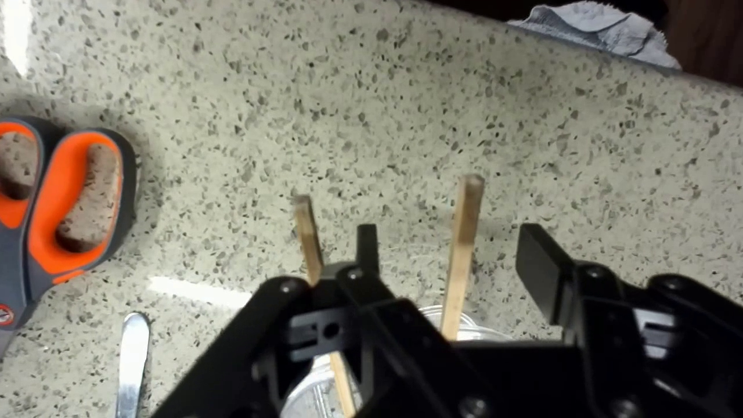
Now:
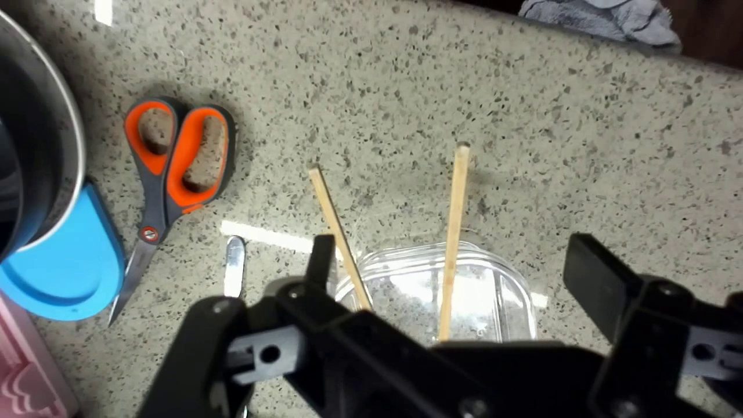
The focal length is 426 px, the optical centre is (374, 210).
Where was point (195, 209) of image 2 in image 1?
[75, 276]
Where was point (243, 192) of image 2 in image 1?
[148, 250]
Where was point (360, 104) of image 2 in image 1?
[312, 130]
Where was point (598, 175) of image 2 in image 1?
[614, 221]
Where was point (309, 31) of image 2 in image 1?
[242, 32]
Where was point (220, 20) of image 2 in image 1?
[116, 13]
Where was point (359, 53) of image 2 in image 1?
[310, 63]
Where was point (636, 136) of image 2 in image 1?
[657, 172]
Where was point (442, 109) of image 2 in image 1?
[420, 137]
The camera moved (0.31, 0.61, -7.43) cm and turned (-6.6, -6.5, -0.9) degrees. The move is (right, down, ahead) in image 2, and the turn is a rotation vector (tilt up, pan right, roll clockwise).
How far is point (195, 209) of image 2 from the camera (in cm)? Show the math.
Same point in image 1: (75, 276)
Lens distortion: small
Without the rotation = (75, 276) rotated by (6.6, 6.5, 0.9) degrees = (144, 220)
Shift in x = 144 - 195 = -51 px
Pixels from centre = 144 - 374 = -230 px
Depth = (focal length * move right - pixels from centre * move ahead) / shift = (426 * 0.31 - (-230) * (-7.43)) / (-51) = (132.06 - 1708.9) / (-51) = -1576.84 / (-51) = 30.9 cm
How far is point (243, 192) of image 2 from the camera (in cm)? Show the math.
Same point in image 1: (148, 250)
Lens distortion: small
Without the rotation = (148, 250) rotated by (6.6, 6.5, 0.9) degrees = (207, 197)
Shift in x = 207 - 243 = -36 px
Pixels from centre = 207 - 374 = -167 px
Depth = (focal length * move right - pixels from centre * move ahead) / shift = (426 * 0.31 - (-167) * (-7.43)) / (-36) = (132.06 - 1240.81) / (-36) = -1108.75 / (-36) = 30.8 cm
